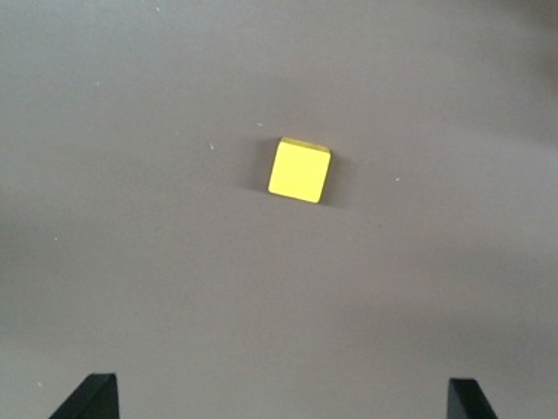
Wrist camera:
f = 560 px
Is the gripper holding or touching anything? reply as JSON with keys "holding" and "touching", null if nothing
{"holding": null, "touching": null}
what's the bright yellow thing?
It's a small plain block, roughly cube-shaped.
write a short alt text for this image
A yellow block sits alone on a plain grey surface, with two dark gripper fingertips at the bottom edge.
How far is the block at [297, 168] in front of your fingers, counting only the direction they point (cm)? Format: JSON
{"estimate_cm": 37.4}
